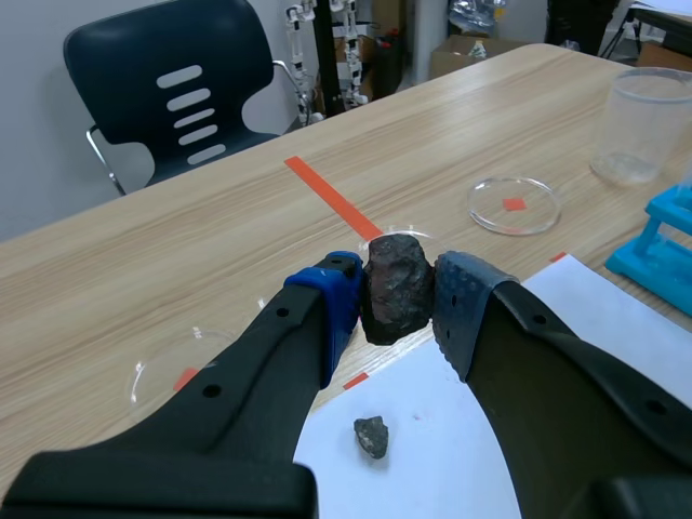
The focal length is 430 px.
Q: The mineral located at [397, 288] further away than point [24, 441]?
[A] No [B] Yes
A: A
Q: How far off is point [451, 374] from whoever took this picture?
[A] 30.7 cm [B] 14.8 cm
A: A
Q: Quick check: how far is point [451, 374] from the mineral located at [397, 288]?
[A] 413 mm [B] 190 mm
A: B
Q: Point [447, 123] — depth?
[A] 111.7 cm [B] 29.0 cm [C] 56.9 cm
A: C
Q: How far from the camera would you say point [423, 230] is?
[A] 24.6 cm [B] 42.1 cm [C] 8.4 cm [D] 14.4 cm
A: B
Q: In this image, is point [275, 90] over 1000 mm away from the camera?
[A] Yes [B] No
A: A
